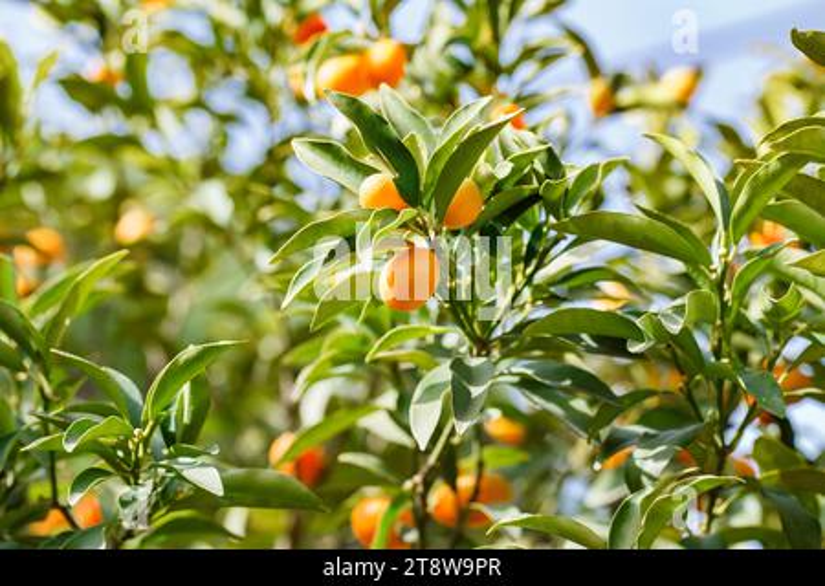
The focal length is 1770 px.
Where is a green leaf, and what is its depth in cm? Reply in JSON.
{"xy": [635, 235], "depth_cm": 89.3}
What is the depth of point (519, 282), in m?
0.943
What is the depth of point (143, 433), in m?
0.903
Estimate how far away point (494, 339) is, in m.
0.941
